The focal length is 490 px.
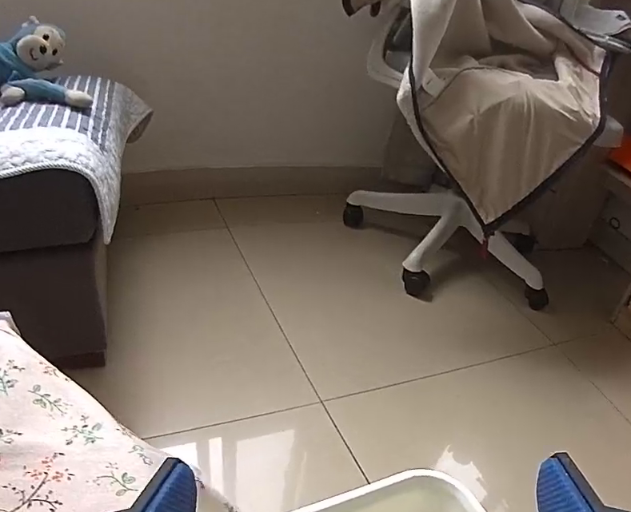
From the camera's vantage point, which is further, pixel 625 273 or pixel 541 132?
pixel 625 273

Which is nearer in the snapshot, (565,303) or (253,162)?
(565,303)

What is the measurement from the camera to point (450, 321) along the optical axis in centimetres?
103.4

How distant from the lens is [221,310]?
0.952 m

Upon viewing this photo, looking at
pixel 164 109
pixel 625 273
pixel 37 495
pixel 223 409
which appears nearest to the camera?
pixel 37 495

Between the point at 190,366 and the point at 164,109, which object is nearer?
the point at 190,366

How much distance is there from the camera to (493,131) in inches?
32.52

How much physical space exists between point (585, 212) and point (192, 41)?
1279 millimetres

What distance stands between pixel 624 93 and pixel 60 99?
143.4 cm

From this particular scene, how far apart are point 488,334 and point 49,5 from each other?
1.253 meters

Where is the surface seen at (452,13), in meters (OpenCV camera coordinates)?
(0.237, -0.459, 0.814)

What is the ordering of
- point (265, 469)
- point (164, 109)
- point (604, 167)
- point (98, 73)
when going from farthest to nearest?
point (604, 167), point (164, 109), point (98, 73), point (265, 469)

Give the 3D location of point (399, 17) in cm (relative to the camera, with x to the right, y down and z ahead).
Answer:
(18.4, -58.3, 108.1)

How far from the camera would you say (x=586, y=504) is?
77mm

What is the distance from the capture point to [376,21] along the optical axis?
1.241 m

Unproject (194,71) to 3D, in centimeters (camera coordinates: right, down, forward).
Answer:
(-30.6, -46.9, 115.8)

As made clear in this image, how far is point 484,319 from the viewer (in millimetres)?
1061

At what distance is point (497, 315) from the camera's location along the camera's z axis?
108.4cm

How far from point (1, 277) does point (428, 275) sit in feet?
2.813

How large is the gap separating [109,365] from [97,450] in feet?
1.517

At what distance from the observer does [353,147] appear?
4.766 ft

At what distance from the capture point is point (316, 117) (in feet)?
4.456

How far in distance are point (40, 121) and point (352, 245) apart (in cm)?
81.5
